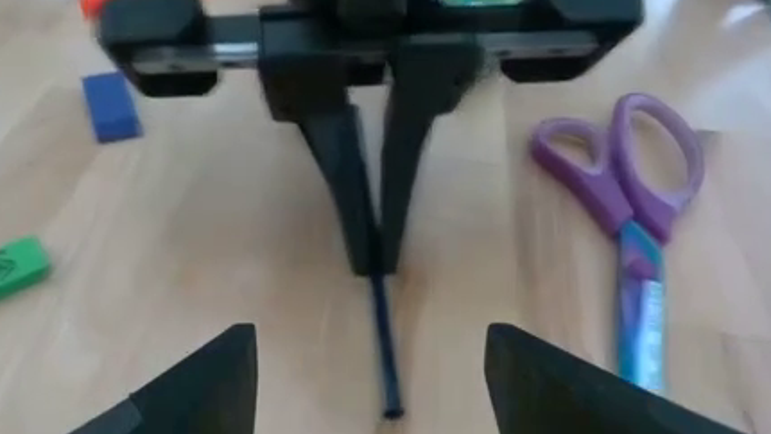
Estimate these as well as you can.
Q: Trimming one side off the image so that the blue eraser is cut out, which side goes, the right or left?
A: left
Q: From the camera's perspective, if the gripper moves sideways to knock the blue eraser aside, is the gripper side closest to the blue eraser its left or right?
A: left
